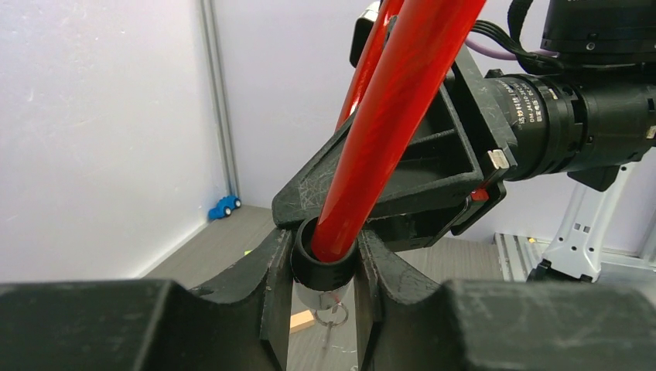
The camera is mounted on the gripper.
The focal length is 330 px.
Query: Is the surface at 524,225 less than 140 centimetres from the camera?
[A] Yes [B] No
Result: [A] Yes
Query: The surface at 326,178 or the surface at 329,352, which one's closer?
[A] the surface at 329,352 [B] the surface at 326,178
Result: [B] the surface at 326,178
Query: What's the spatial distance between the surface at 326,178 and the surface at 290,268?
[A] 4 centimetres [B] 1 centimetre [C] 2 centimetres
Result: [A] 4 centimetres
Query: What's the range from the camera to the surface at 297,86?
[A] 118 centimetres [B] 81 centimetres [C] 56 centimetres [D] 38 centimetres
Result: [B] 81 centimetres
Query: Give me the direct distance from the surface at 297,86 to the surface at 21,45.
[A] 33 centimetres [B] 50 centimetres
Result: [B] 50 centimetres
Query: Say the depth of the surface at 290,268.
[A] 8 centimetres [B] 18 centimetres [C] 5 centimetres [D] 12 centimetres
Result: [D] 12 centimetres
